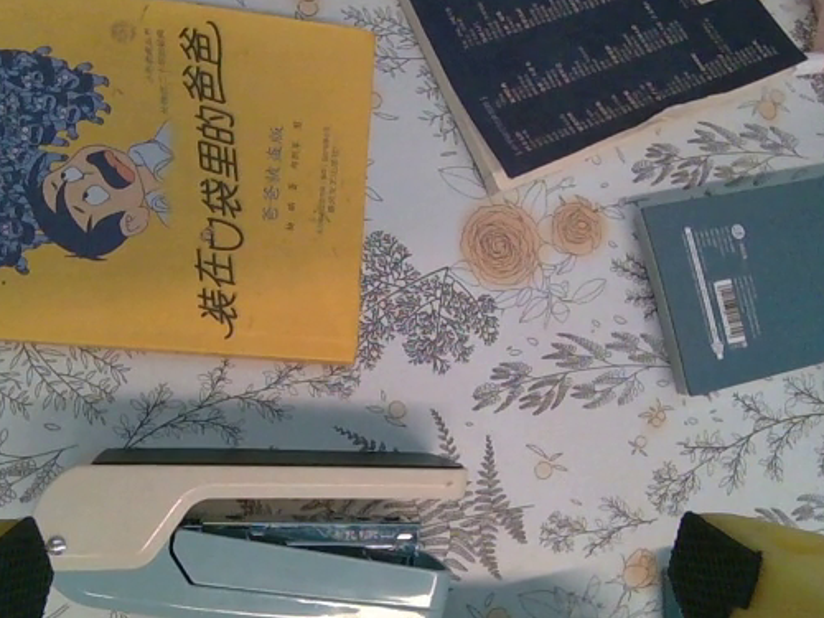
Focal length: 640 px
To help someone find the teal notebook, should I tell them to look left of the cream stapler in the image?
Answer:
no
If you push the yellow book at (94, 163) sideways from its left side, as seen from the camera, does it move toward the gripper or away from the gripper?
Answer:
toward the gripper
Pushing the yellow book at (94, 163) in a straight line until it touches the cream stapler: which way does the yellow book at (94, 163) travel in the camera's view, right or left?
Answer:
right
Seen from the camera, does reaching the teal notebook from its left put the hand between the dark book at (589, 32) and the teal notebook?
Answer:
yes
